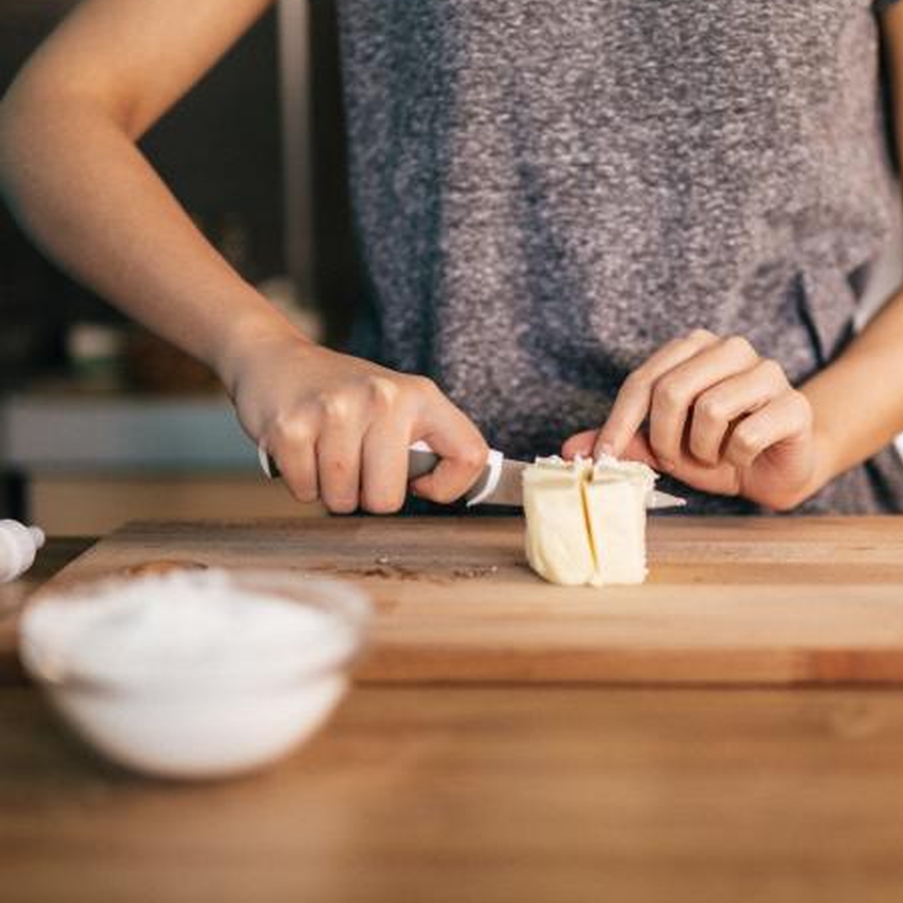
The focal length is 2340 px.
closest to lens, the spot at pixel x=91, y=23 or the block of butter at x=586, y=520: the block of butter at x=586, y=520
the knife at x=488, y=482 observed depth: 112.1 cm
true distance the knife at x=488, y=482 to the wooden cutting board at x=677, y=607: 16.0 cm
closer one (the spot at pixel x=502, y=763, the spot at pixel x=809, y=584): the spot at pixel x=502, y=763
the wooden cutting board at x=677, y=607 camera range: 99.8 cm
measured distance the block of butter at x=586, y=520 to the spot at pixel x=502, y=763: 18.1 cm
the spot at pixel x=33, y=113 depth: 119.2 cm
